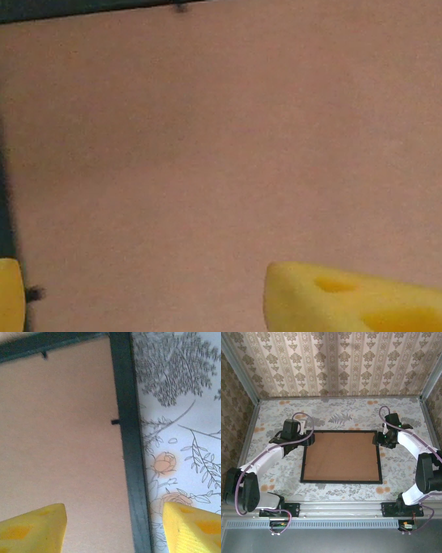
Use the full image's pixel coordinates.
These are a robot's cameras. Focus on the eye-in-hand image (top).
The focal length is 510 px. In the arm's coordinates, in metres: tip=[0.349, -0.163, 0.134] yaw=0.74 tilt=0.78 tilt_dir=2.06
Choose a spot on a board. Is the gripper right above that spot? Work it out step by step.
Board: at (283, 134)
Where the gripper would land: (95, 266)
Error right in the picture ≈ 0.087 m
Error up in the picture ≈ 0.057 m
Picture right, in the arm's axes = (cos(yaw), sin(yaw)) = (cos(0.74), sin(0.74)) = (0.738, 0.674)
Picture up, in the arm's axes = (-sin(yaw), cos(yaw)) = (-0.674, 0.738)
Move = error right × picture right + error up × picture up = 0.087 × (0.738, 0.674) + 0.057 × (-0.674, 0.738) = (0.026, 0.101) m
New position = tip + move = (0.349, -0.163) + (0.026, 0.101) = (0.375, -0.062) m
Length of the move = √(0.026² + 0.101²) = 0.104 m
Lined up (within 0.02 m)? 0.104 ≥ 0.02, so no
